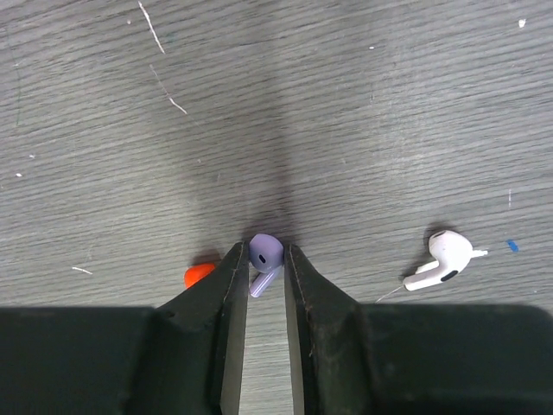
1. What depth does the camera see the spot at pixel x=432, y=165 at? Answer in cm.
Approx. 13.0 cm.
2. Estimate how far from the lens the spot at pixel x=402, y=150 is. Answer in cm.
Approx. 12.8 cm.
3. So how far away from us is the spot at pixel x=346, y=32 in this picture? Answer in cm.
Approx. 11.3 cm.
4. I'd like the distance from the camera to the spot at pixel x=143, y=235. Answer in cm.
Approx. 15.1 cm.
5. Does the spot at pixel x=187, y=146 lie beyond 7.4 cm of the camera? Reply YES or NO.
YES.
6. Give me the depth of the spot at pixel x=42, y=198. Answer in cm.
Approx. 14.6 cm.
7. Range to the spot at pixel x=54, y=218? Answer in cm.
Approx. 15.0 cm.
